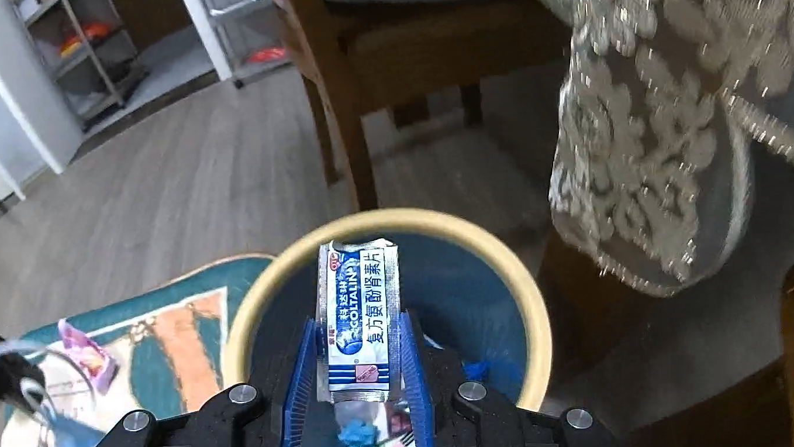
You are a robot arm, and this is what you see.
Input: Estimate the blue-and-white medicine packet at (x=356, y=281)'s real width, not how big it looks in the image. (in millimetres)
Output: Roughly 28 millimeters.
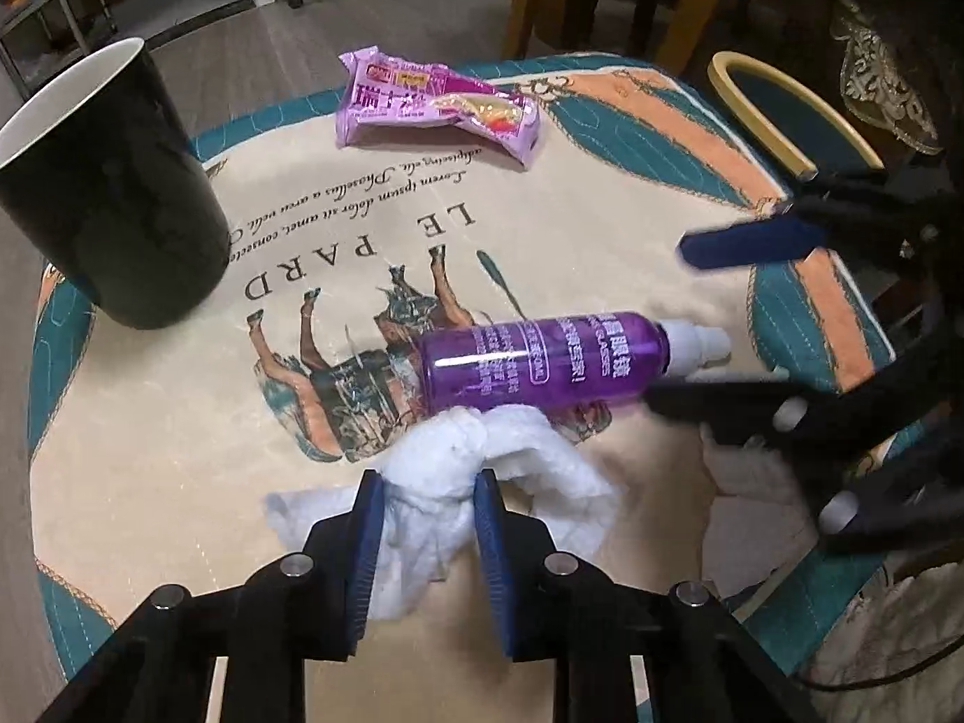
Input: Estimate the purple bottle at (x=549, y=363)'s real width, not how big it looks in the image. (in millimetres)
Output: Roughly 29 millimeters.
